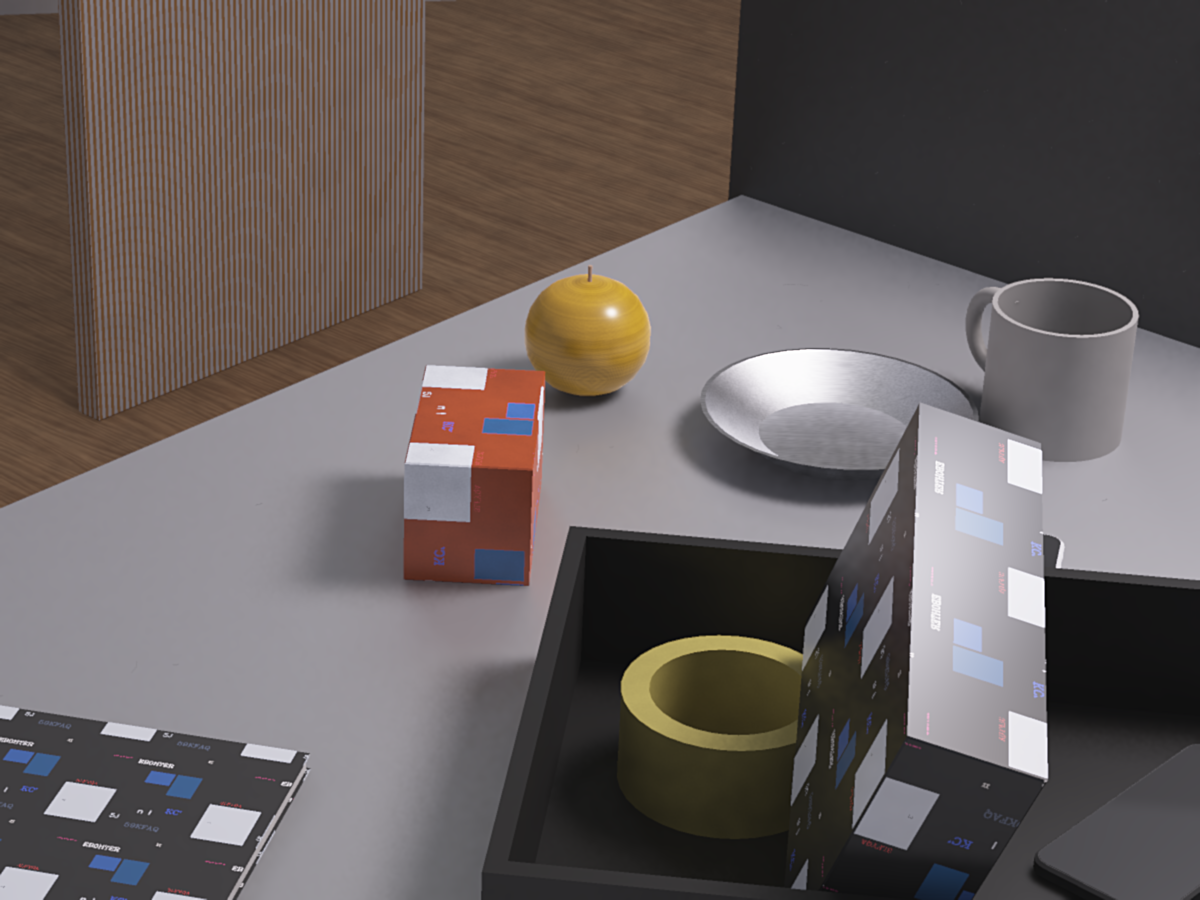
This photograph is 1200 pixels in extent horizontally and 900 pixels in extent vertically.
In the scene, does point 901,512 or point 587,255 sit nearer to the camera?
point 901,512

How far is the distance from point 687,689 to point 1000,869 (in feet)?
0.578

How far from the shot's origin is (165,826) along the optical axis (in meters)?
1.263

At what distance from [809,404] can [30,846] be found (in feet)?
2.052

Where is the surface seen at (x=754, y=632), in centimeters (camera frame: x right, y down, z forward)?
(7.8, 9.2, 140.1)

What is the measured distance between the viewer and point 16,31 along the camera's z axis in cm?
460.2

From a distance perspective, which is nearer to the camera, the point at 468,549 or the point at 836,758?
the point at 836,758

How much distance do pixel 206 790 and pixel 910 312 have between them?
71.4 centimetres

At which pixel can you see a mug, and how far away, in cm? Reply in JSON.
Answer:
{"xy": [1055, 369], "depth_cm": 162.3}

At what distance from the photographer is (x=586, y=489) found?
1594mm

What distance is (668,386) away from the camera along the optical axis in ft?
5.646

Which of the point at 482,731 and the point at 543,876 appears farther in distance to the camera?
the point at 482,731

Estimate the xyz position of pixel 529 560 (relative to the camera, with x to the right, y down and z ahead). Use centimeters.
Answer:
(-3.8, 5.9, 148.3)

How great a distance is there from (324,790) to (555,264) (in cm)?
253.7

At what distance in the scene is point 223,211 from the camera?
3373 mm

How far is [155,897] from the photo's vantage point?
3.985 ft

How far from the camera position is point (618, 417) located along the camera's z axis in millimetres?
1679

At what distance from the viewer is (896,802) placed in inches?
43.33
